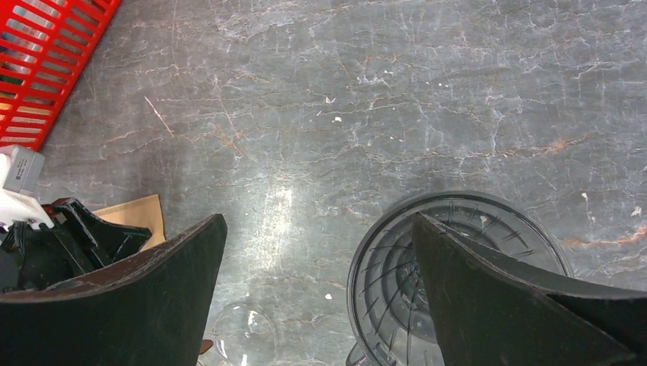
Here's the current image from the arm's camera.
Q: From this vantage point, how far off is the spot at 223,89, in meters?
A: 0.405 m
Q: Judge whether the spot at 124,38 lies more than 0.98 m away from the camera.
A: no
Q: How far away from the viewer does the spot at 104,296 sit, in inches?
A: 2.6 in
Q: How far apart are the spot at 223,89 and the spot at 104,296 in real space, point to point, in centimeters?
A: 37.3 cm
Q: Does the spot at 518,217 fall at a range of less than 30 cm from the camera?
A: yes
